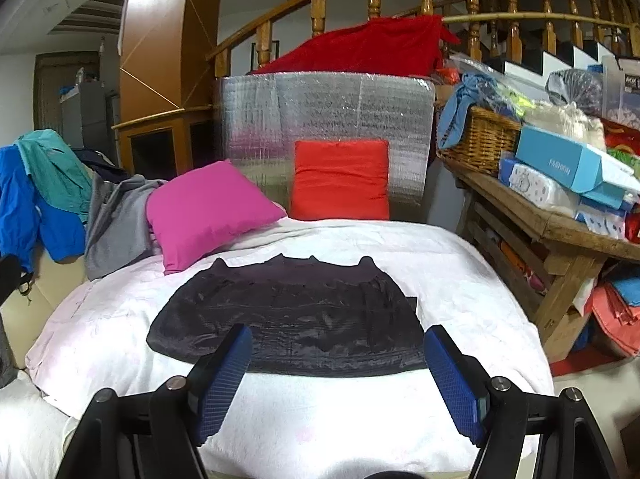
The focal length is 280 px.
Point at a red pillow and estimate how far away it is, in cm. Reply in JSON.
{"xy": [339, 179], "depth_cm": 108.7}
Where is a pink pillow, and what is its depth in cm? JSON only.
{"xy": [196, 213], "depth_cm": 73.1}
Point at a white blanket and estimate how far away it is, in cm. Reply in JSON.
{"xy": [302, 429], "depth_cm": 35.9}
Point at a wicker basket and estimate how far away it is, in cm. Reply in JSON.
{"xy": [489, 132], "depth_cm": 70.2}
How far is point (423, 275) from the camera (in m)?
0.700
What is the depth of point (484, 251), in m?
1.199
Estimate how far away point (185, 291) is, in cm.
53.6
